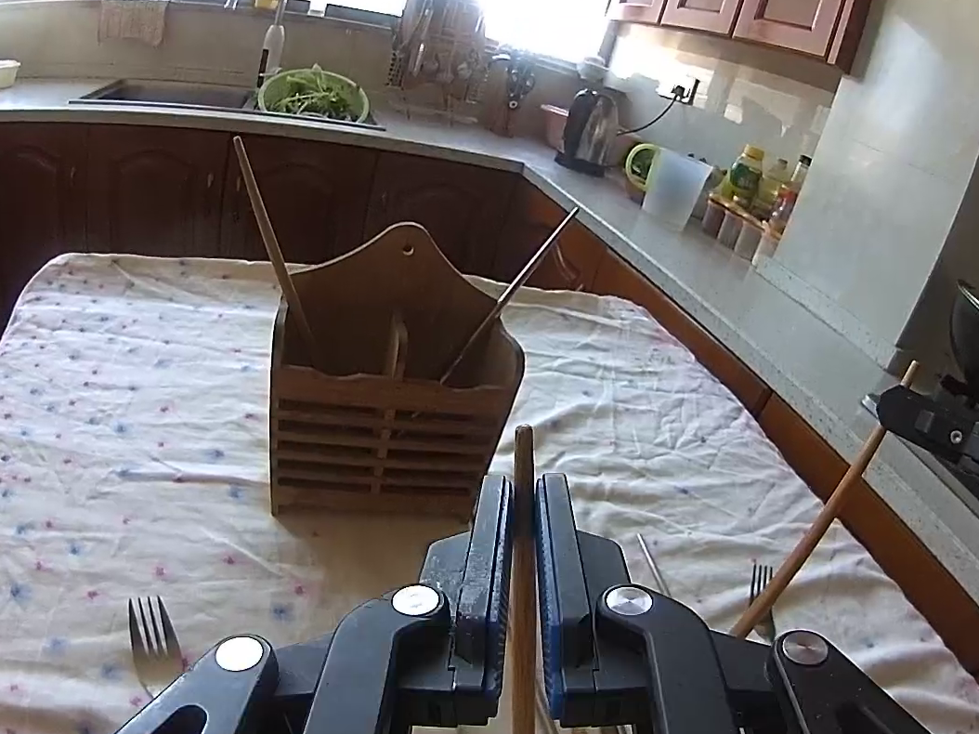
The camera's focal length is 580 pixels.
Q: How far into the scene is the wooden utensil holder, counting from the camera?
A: 0.330 m
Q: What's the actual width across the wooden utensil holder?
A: 0.144 m
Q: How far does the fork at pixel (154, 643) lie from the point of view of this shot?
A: 0.228 m
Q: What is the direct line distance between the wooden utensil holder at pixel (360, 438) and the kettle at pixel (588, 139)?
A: 1.315 m
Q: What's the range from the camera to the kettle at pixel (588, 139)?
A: 1.463 m
